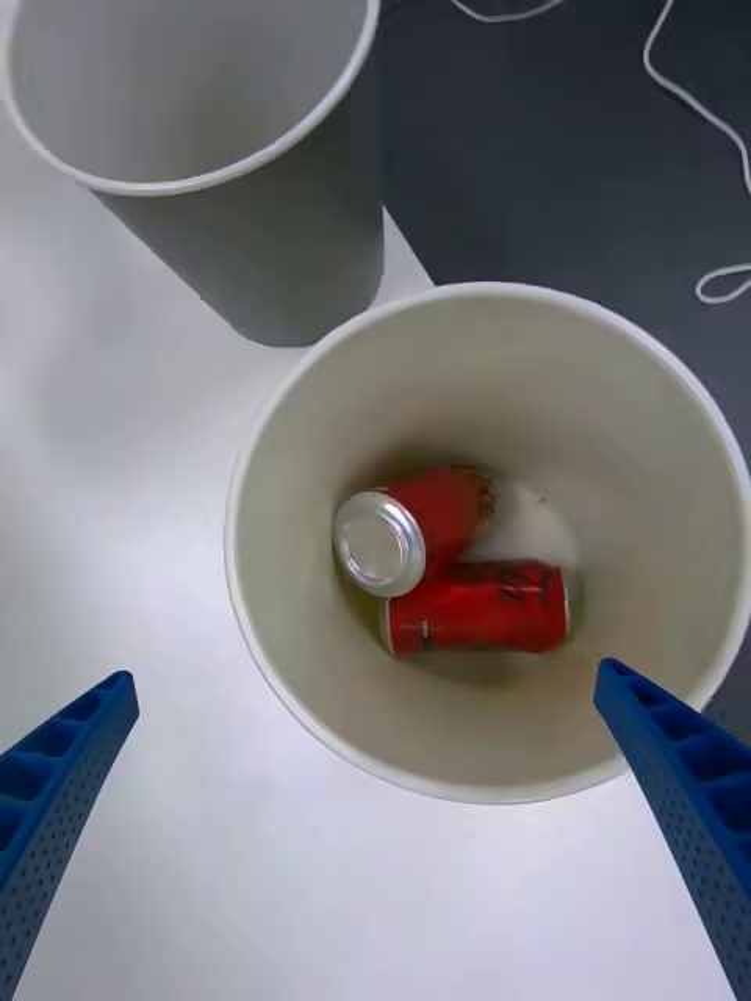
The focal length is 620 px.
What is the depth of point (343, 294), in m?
0.479
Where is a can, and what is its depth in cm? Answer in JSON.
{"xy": [391, 540], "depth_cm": 35.7}
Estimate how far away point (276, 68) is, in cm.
41.9
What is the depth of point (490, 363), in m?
0.317
